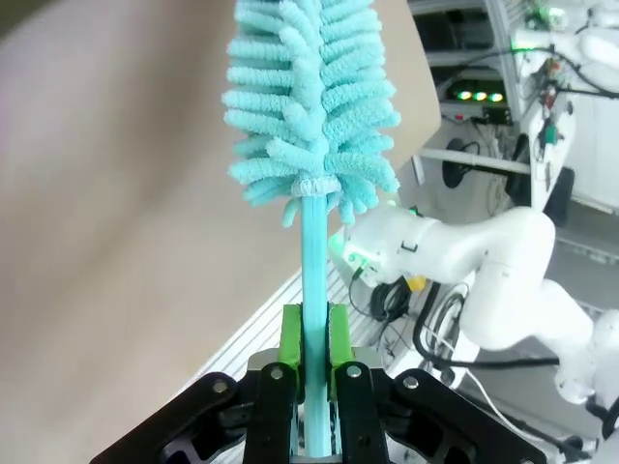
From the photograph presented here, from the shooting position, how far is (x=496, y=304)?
49.1cm

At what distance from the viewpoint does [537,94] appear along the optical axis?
1.376 metres

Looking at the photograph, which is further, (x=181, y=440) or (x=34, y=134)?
(x=34, y=134)

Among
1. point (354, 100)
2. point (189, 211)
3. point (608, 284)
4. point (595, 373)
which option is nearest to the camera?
point (354, 100)

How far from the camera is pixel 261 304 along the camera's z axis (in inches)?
18.40

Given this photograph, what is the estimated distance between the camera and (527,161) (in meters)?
1.463

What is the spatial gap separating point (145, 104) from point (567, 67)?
2267 mm

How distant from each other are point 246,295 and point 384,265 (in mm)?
336

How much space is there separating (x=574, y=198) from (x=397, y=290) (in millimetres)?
3282

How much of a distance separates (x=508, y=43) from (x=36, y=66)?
1514mm

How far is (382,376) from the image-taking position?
10.4cm

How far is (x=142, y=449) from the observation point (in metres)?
0.074

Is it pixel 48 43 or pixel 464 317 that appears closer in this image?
pixel 48 43

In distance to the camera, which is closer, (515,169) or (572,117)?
(515,169)

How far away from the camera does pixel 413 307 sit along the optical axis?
0.923 m

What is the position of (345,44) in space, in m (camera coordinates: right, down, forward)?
(0.014, -0.076, 0.123)

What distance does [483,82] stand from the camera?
1.792 m

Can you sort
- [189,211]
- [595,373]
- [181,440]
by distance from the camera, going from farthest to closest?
[595,373] → [189,211] → [181,440]

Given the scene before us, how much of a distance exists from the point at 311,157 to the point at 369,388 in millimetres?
79

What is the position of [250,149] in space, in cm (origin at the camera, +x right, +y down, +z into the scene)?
(-2.3, -3.4, 13.0)

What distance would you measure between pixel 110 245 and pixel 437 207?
2196mm

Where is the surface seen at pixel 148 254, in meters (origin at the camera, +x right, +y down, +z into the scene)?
(-0.175, 0.018, 0.351)

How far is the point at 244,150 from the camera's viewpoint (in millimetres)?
130
